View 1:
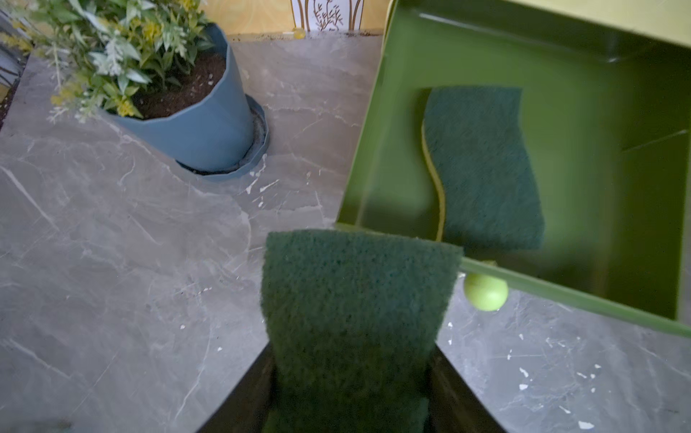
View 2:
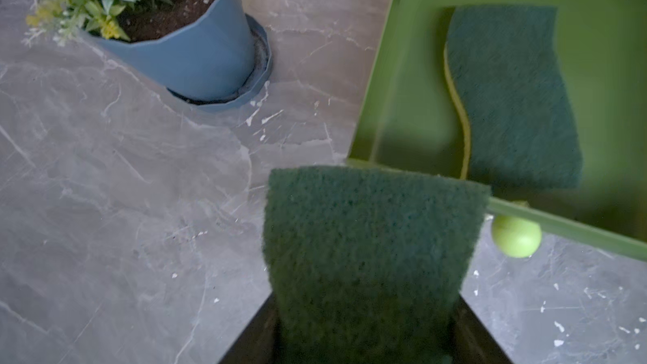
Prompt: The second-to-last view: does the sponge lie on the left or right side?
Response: right

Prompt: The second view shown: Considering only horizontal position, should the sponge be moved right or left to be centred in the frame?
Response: left

